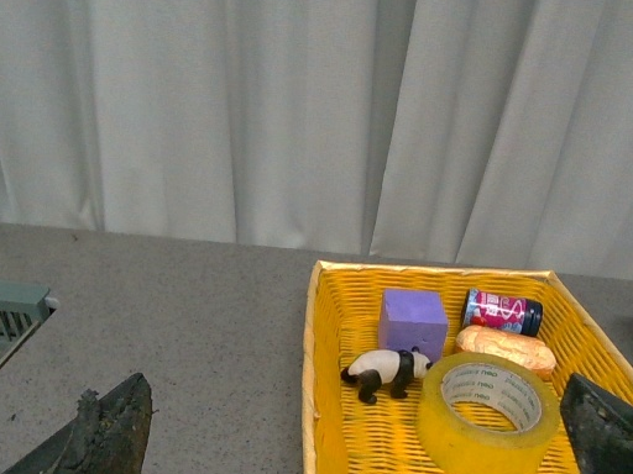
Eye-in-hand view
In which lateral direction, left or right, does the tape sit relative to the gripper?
Right
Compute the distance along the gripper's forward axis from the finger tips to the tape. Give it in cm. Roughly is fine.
19 cm
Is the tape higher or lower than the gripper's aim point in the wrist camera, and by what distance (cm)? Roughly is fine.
Down: 23 cm
